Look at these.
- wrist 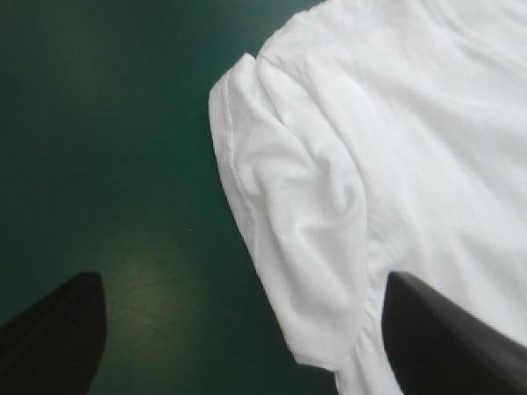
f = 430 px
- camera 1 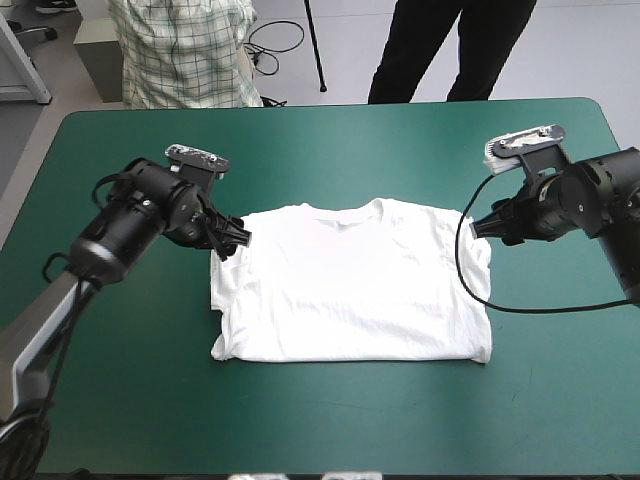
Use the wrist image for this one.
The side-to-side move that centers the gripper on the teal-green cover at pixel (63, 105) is 12.5 centimetres to the left.
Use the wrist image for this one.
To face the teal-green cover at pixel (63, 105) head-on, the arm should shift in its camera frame up.
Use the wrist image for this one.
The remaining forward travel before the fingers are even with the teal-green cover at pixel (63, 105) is 20.5 centimetres.
